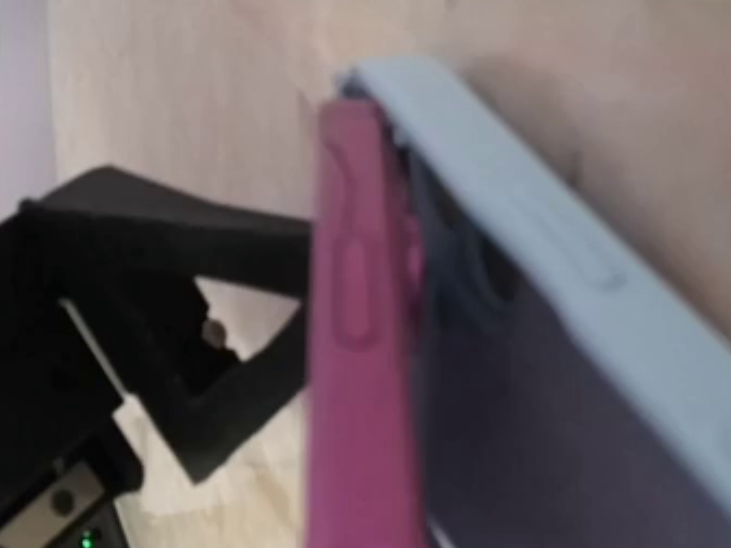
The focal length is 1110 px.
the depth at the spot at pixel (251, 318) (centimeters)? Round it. 26cm.
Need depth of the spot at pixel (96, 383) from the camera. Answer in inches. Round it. 9in.
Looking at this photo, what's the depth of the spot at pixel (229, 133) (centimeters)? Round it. 26cm.
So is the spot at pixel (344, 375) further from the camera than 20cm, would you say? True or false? False.
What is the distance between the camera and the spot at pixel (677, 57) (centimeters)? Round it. 10cm.
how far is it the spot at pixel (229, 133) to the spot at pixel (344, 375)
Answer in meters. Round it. 0.19m.
